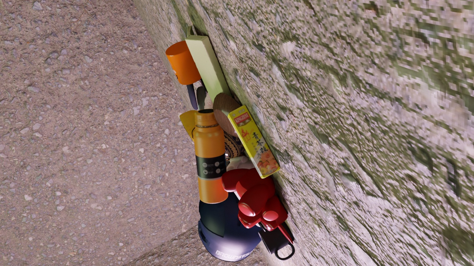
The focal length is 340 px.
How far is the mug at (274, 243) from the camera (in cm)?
95.9
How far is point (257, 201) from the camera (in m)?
0.77
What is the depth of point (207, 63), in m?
0.76
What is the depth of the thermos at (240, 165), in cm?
97.2
